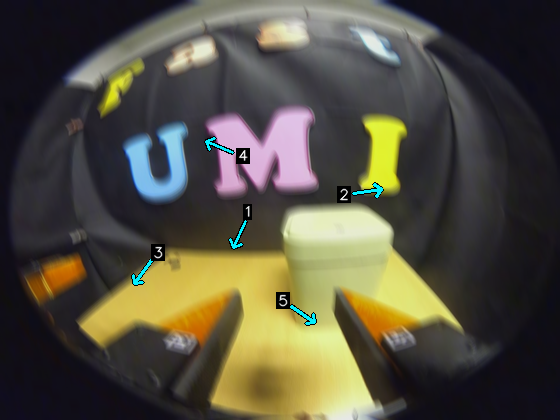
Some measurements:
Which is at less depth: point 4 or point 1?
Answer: Point 4.
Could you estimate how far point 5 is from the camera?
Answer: About 34.3 cm.
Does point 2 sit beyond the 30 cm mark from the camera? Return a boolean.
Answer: True
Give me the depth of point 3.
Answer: About 56.0 cm.
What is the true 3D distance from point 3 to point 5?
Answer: About 73.6 cm.
